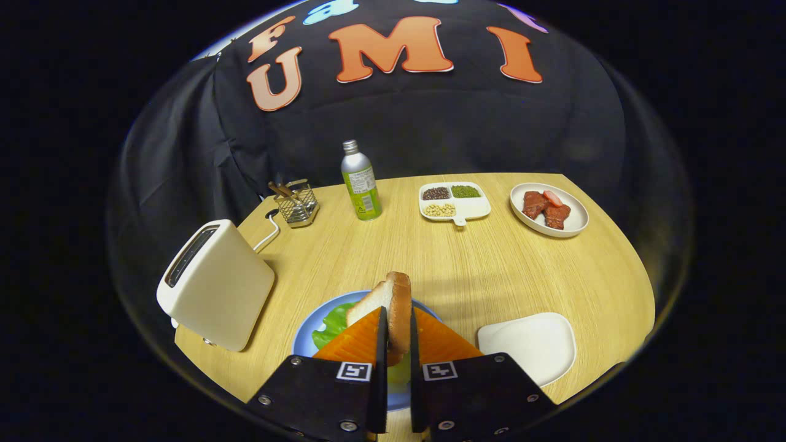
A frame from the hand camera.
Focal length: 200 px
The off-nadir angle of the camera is 53°.
